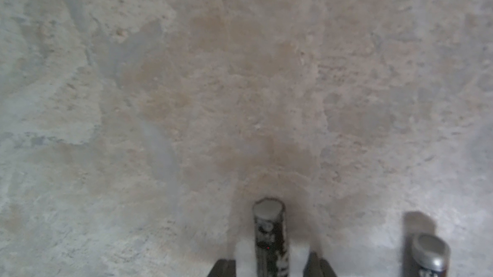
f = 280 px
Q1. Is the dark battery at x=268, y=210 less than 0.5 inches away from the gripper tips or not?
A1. no

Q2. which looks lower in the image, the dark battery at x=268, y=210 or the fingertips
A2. the fingertips

